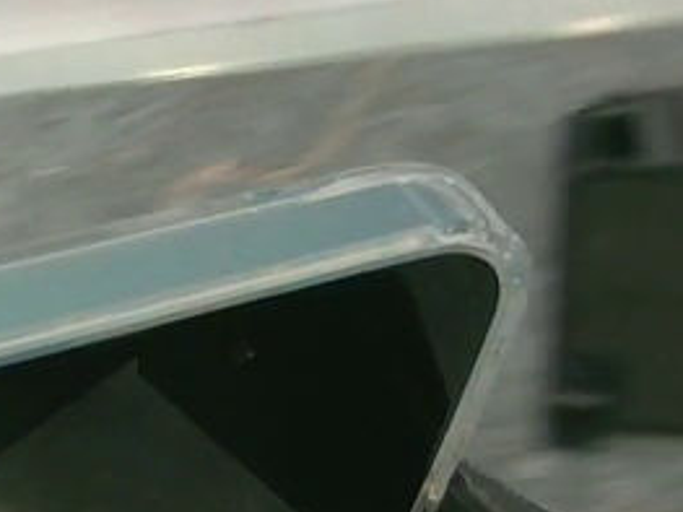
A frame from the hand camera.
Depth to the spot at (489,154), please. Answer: Approx. 39 cm
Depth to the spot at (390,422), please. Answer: Approx. 11 cm
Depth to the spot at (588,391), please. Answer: Approx. 30 cm
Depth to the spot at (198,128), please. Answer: Approx. 41 cm
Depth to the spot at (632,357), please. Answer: Approx. 29 cm
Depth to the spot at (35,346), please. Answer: Approx. 7 cm
